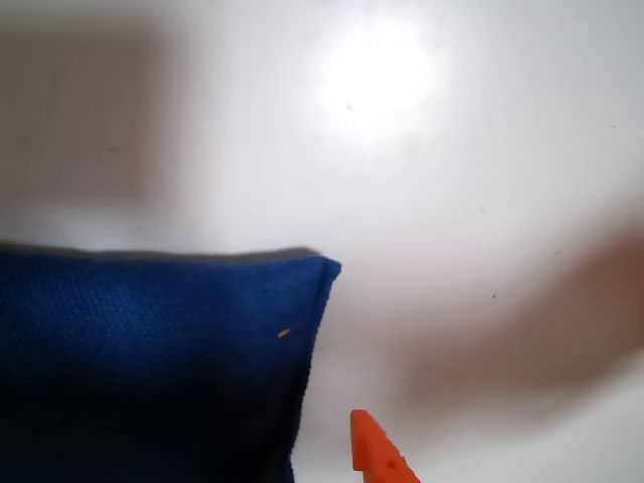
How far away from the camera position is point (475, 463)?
0.128 metres

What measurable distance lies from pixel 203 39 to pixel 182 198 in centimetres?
3.2

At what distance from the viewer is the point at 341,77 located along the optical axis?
2.85 inches

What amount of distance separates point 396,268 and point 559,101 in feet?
0.178

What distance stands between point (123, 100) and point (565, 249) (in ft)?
0.375

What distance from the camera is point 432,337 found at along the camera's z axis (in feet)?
0.335

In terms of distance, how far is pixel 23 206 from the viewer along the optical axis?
0.072 metres

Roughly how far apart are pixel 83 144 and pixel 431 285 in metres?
0.087

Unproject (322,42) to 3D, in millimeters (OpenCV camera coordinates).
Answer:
(0, -40, 70)

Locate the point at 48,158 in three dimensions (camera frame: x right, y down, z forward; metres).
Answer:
(-0.054, -0.018, 0.070)

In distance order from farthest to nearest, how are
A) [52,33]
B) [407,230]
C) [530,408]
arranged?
[530,408] > [407,230] > [52,33]

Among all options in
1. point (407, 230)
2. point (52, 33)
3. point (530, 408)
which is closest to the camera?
point (52, 33)

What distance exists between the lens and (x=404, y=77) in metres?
0.074

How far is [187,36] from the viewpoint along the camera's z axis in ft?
0.217

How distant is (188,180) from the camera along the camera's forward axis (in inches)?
2.98

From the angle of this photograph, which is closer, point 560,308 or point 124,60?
point 124,60

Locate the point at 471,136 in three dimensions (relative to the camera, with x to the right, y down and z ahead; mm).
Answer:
(35, -26, 81)

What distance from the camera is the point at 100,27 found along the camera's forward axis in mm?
63

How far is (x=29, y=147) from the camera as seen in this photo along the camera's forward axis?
0.069m

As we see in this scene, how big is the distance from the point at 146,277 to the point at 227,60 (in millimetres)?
48

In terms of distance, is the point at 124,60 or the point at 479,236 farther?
the point at 479,236

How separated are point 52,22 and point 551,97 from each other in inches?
4.08

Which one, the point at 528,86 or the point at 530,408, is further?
the point at 530,408
